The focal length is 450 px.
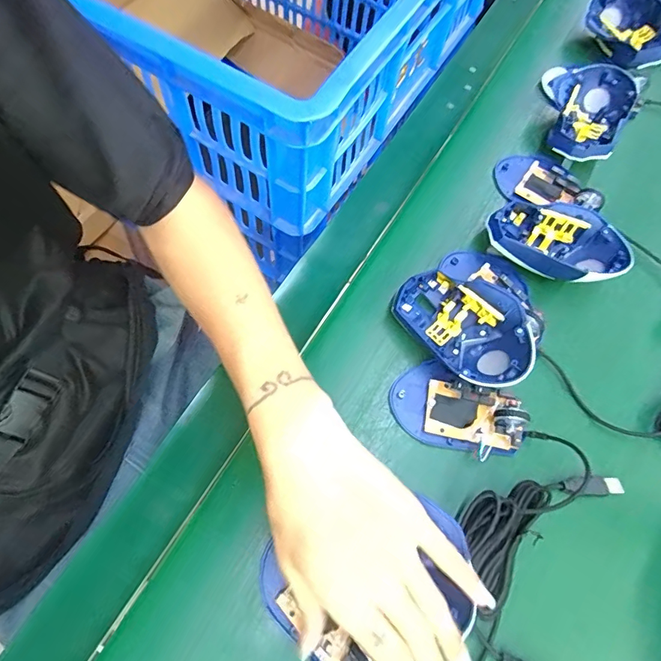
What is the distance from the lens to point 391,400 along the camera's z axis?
0.38 metres

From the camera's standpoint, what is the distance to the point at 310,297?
400 mm

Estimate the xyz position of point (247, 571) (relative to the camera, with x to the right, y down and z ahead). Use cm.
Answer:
(-6.1, 17.3, 32.0)

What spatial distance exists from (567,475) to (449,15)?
477 mm

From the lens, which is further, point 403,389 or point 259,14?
point 259,14

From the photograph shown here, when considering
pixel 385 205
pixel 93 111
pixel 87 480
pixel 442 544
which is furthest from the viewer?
pixel 385 205

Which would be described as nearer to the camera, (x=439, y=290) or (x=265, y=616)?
(x=265, y=616)

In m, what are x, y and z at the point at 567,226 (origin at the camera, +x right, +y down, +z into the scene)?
(0.219, -0.097, 0.425)

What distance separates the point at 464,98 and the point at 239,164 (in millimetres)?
281

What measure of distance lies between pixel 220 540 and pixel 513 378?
0.25 m

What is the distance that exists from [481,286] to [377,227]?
12.4cm

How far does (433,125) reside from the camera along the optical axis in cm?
49.2

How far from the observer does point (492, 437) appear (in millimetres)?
364

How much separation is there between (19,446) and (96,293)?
0.484ft

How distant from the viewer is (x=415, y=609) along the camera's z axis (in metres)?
0.26

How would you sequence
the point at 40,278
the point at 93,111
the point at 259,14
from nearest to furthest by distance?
1. the point at 93,111
2. the point at 40,278
3. the point at 259,14

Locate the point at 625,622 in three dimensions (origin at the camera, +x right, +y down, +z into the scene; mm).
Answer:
(219, 217, 347)

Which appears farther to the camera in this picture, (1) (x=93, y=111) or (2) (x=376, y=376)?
(2) (x=376, y=376)

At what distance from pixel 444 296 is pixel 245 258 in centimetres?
18.0

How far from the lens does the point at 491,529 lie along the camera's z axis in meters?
0.33

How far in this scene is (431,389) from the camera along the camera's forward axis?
0.38 m

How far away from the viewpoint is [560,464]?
1.193 ft

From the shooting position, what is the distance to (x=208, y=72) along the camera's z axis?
12.54 inches
